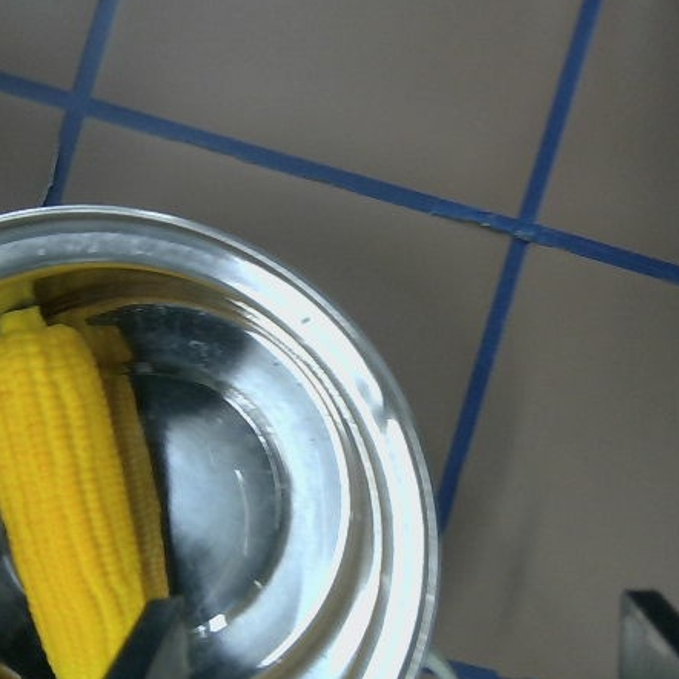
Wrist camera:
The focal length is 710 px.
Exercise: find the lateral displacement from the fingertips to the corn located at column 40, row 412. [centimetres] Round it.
Left 14 centimetres
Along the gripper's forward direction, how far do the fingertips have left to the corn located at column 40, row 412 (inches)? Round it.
Approx. 5 inches
